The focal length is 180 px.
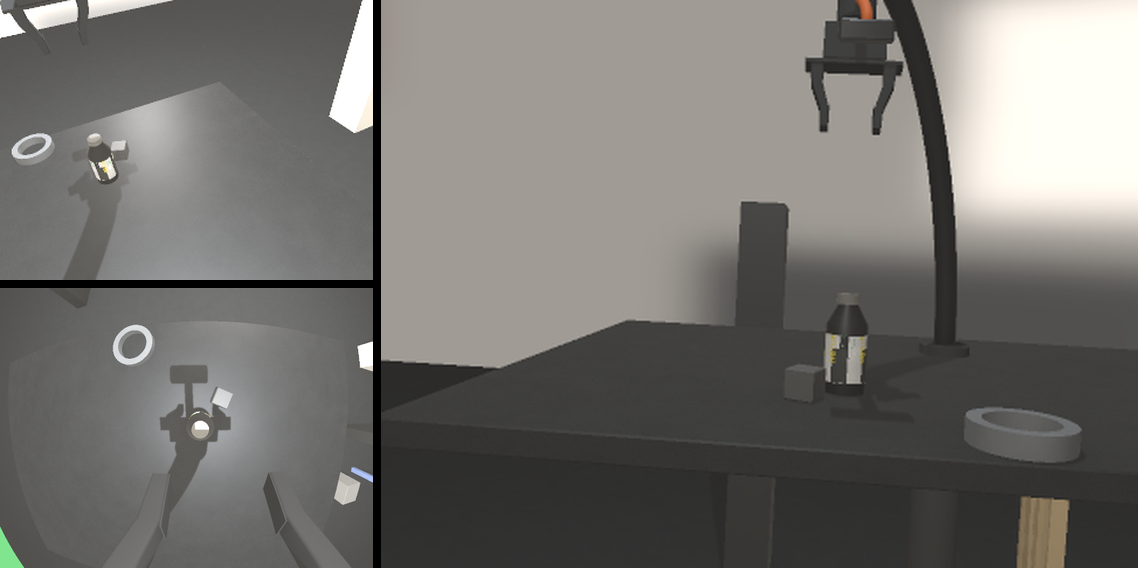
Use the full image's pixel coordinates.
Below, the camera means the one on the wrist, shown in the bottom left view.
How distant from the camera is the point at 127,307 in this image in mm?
1278

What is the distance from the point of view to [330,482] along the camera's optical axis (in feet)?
1.398

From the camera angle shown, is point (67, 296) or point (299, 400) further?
point (67, 296)

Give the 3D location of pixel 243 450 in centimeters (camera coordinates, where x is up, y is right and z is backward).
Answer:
(-5.6, 14.4, -43.3)

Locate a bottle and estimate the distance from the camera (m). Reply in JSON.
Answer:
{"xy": [200, 425], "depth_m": 0.305}

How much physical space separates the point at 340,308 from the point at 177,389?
2143mm

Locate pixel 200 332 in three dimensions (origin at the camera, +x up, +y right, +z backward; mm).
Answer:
(237, 30, -402)

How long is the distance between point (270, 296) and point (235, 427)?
151.4cm

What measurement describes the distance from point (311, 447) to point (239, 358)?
318 millimetres

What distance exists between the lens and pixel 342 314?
1095 millimetres

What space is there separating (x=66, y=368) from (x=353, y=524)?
313.5 cm

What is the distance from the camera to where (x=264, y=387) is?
1.340ft

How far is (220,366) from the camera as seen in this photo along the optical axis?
1.346ft

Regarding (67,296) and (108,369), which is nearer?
(108,369)

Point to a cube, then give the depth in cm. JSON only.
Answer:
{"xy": [221, 398], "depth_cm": 38.3}

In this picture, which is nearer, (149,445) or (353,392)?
(149,445)

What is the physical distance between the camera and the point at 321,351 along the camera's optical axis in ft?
1.240

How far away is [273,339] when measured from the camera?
38.9 cm

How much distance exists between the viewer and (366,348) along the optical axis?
1.004 metres
